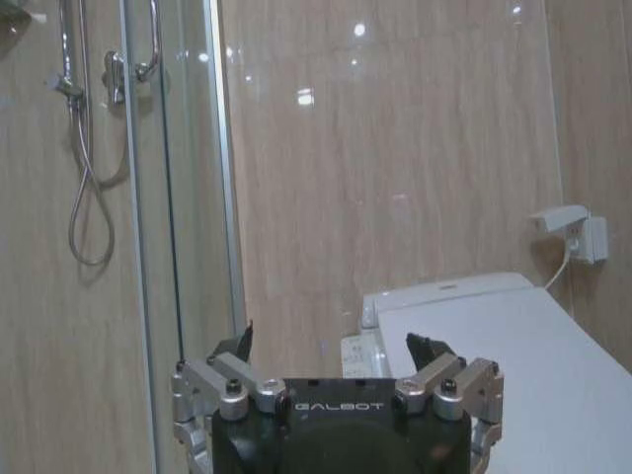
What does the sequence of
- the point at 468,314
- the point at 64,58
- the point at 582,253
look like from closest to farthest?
the point at 468,314 → the point at 582,253 → the point at 64,58

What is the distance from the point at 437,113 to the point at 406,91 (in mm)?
114

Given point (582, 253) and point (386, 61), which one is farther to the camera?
point (386, 61)

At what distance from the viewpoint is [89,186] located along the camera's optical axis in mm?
1066

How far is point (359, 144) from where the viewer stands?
40.95 inches

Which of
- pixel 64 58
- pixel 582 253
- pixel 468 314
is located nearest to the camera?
pixel 468 314

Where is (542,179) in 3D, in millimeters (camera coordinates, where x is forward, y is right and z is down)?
(965, 691, -144)

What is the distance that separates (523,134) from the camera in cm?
98.2

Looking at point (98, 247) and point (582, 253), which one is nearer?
point (582, 253)

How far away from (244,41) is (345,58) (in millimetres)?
351

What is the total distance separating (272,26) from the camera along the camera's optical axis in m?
1.104

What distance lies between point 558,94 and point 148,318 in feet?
4.065

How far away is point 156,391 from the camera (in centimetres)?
57.6

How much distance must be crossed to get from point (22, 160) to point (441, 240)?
1414 millimetres

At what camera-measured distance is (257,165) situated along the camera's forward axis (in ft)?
3.463

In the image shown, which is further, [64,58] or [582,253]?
[64,58]

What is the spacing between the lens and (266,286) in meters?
1.011

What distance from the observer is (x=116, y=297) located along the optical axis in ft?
3.396

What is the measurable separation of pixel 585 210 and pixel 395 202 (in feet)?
1.707

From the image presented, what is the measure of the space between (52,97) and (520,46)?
156.4 cm

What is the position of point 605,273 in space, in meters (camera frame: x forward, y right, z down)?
(0.875, 0.804, 0.064)

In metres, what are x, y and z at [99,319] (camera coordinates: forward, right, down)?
(1.033, -0.702, 0.188)

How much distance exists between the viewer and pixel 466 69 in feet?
3.345
